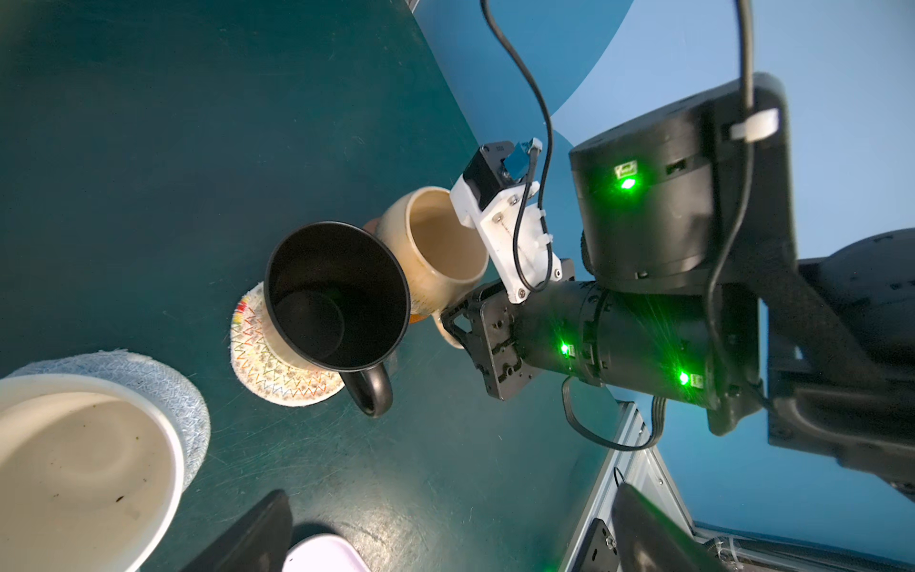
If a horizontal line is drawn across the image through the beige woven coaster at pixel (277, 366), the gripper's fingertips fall below it.
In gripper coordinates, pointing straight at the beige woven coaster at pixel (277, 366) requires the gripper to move down.
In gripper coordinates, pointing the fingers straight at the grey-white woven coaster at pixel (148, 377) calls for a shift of 20 centimeters left and 4 centimeters down.
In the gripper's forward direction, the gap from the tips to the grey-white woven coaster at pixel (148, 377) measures 11 centimeters.
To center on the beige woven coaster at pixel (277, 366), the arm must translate left.
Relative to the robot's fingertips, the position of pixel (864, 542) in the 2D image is lower.
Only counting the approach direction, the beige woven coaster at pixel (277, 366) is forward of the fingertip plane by 15 centimeters.
